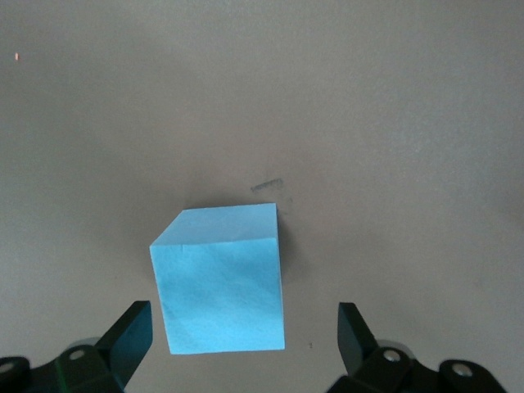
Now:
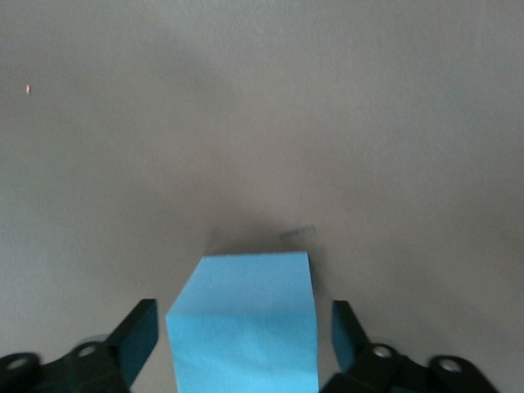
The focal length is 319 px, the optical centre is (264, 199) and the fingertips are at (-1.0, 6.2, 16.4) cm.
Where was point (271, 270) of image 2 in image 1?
[242, 215]
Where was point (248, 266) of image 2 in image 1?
[222, 213]
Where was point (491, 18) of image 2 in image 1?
out of view
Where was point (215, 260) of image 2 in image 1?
[194, 211]
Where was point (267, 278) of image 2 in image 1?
[238, 221]
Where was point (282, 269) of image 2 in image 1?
[252, 215]
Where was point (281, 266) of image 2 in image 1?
[251, 212]
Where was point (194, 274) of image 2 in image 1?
[175, 220]
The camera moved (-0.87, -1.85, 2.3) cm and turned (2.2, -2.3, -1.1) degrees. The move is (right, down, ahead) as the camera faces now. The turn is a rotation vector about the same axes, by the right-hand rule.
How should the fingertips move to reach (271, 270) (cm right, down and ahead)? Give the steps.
In image 1: (242, 215)
Lens distortion: small
Without the rotation = (242, 215) rotated by (-2.2, 2.3, 1.1) degrees = (254, 227)
Parallax in y = 227 - 270 = -43 px
Pixels from centre = 227 - 199 = 28 px
Depth = (focal length · move down - pixels from centre · move ahead) / parallax = (319 · (-1.85) - 28 · 2.3) / (-43) = (-590.15 - 64.4) / (-43) = -654.55 / (-43) = 15.2 cm
Right of the camera = (x - centre x) · depth / focal length = (271 - 264) · 15.2 / 319 = 0.3 cm
Down from the camera = (y - centre y) · depth / focal length = (270 - 199) · 15.2 / 319 = 3.4 cm
From the fingertips = (right, down, depth) - fingertips = (0.3, 3.4, 15.2) - (-1.0, 6.2, 16.4) = (1.3, -2.8, -1.2) cm
Between the fingers? no
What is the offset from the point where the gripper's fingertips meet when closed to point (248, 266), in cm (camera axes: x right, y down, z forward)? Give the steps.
In image 1: (222, 213)
Lens distortion: small
Without the rotation = (222, 213) rotated by (-2.2, 2.3, 1.1) degrees = (235, 225)
Parallax in y = 225 - 266 = -41 px
Pixels from centre = 225 - 199 = 26 px
Depth = (focal length · move down - pixels from centre · move ahead) / parallax = (319 · (-1.85) - 26 · 2.3) / (-41) = (-590.15 - 59.8) / (-41) = -649.95 / (-41) = 15.9 cm
Right of the camera = (x - centre x) · depth / focal length = (248 - 264) · 15.9 / 319 = -0.8 cm
Down from the camera = (y - centre y) · depth / focal length = (266 - 199) · 15.9 / 319 = 3.3 cm
From the fingertips = (right, down, depth) - fingertips = (-0.8, 3.3, 15.9) - (-1.0, 6.2, 16.4) = (0.2, -2.9, -0.5) cm
Between the fingers? no
